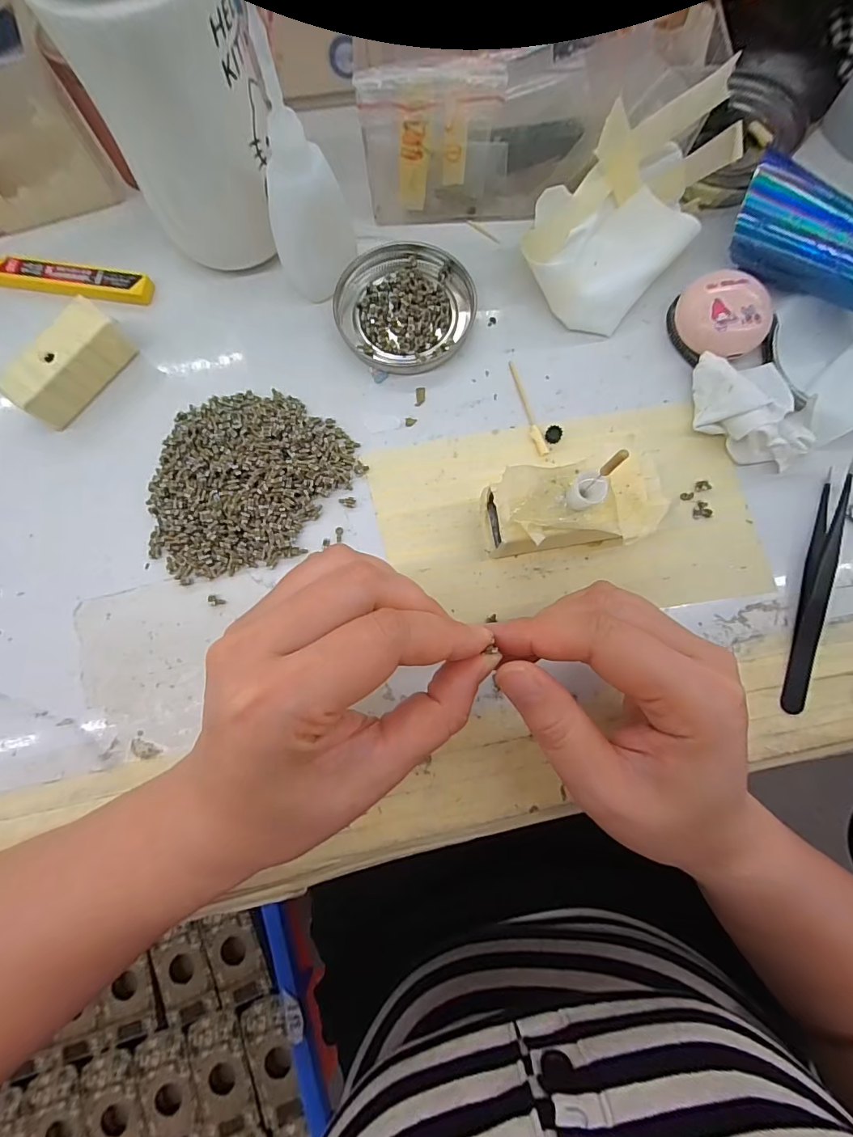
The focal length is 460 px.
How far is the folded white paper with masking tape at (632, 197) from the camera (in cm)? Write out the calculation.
Opposite edges: (736, 55), (544, 298)
Physical size ~ 16.6 cm
Size in the image = sqrt((736 - 544)**2 + (298 - 55)**2) = 310 px
Depth = focal length * physical size / size in the image = 460 * 16.6 / 310 = 24.6 cm
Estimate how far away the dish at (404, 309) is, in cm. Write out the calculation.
Opposite edges: (332, 308), (477, 308)
Physical size ~ 8.4 cm
Size in the image = 477 - 332 = 145 px
Depth = focal length * physical size / size in the image = 460 * 8.4 / 145 = 26.6 cm
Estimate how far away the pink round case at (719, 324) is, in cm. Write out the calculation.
Opposite edges: (666, 318), (774, 318)
Physical size ~ 5.9 cm
Size in the image = 774 - 666 = 108 px
Depth = focal length * physical size / size in the image = 460 * 5.9 / 108 = 25.1 cm
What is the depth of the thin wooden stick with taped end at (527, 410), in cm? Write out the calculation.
Opposite edges: (508, 365), (547, 456)
Physical size ~ 5.5 cm
Size in the image = sqrt((547 - 508)**2 + (456 - 365)**2) = 99 px
Depth = focal length * physical size / size in the image = 460 * 5.5 / 99 = 25.6 cm
